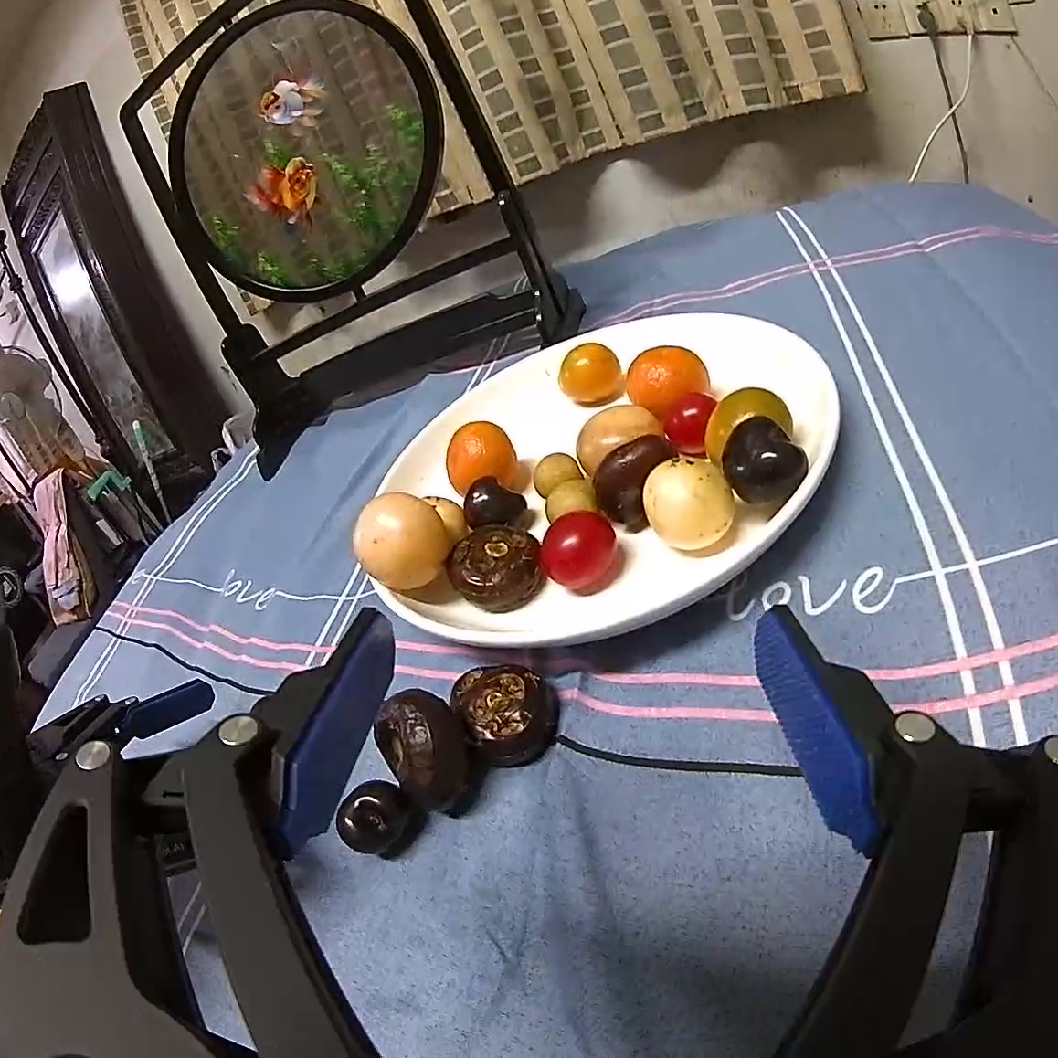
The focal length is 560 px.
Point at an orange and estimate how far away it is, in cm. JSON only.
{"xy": [664, 375], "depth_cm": 29.0}
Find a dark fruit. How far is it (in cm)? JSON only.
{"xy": [766, 466], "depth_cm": 20.6}
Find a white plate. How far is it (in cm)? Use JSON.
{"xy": [740, 350], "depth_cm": 31.5}
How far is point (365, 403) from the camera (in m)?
0.57
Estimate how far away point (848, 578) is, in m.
0.19
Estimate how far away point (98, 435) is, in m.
1.46
